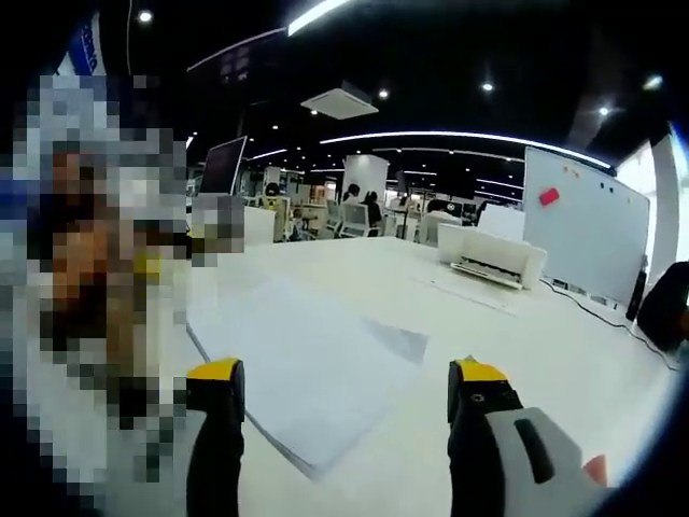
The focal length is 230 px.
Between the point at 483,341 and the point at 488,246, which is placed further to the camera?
the point at 488,246

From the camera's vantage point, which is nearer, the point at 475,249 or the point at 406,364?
the point at 406,364

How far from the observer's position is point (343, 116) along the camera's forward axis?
11.303 ft

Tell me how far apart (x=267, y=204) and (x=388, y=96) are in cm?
261.2

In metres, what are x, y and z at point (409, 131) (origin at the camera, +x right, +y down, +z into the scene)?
(1.309, -2.674, 3.980)

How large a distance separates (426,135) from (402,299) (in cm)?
497.3

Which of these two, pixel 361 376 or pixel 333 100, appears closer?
pixel 361 376

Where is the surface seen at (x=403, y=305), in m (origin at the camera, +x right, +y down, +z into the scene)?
(0.106, 0.080, 0.405)

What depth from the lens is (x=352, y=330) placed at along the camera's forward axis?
1.000 ft

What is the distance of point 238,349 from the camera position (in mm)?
223

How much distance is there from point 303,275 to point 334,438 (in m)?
0.391

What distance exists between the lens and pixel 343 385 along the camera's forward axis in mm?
199

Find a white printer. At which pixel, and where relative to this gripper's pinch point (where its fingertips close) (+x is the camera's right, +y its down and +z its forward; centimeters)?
(490,256), offset (50.0, -7.3, 55.9)

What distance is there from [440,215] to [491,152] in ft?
11.499

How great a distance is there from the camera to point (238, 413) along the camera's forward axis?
7.3 cm

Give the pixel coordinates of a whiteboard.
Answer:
(587, 221)

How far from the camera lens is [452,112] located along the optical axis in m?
2.935

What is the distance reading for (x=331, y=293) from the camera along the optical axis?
42.2cm

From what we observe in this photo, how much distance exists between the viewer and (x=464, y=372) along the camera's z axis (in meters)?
0.086
